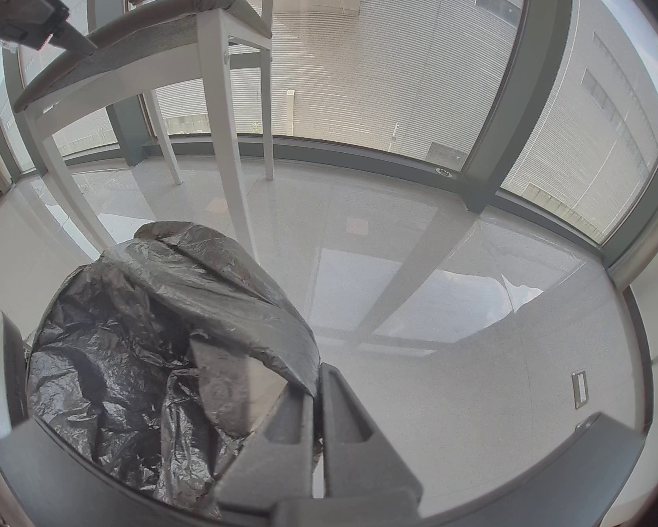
Looking at the surface at (330, 71) and the surface at (408, 364), what sits nearer the lens is the surface at (408, 364).
Taking depth into account, the surface at (170, 217) and the surface at (275, 123) are 20.4 inches apart.
Going straight from the surface at (263, 118) to the surface at (167, 193) covers 15.8 inches.
Measured from the camera, the surface at (167, 193) is 21.0 inches away.
The distance of the surface at (330, 71) from the surface at (255, 199) is about 19.7 inches.
The nearer to the camera, of the surface at (275, 123) and the surface at (255, 199), is the surface at (255, 199).
